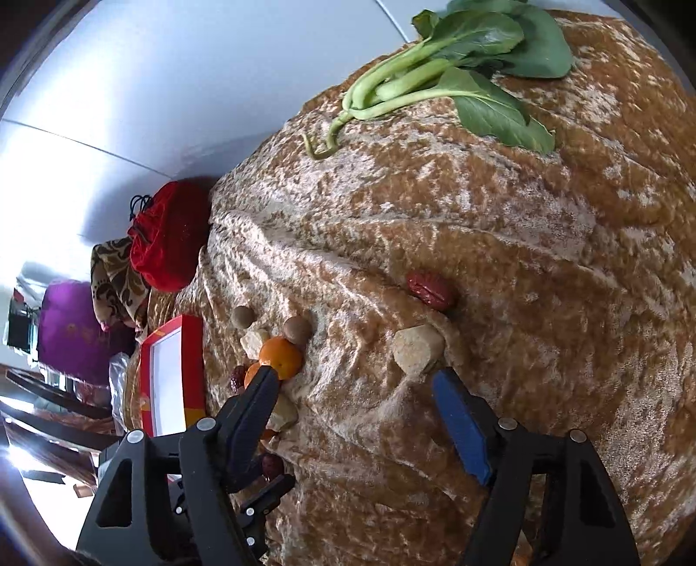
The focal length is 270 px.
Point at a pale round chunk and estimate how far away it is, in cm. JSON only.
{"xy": [416, 348], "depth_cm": 13.5}
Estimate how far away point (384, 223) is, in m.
0.165
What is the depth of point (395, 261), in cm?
16.3
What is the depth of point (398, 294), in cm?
14.8
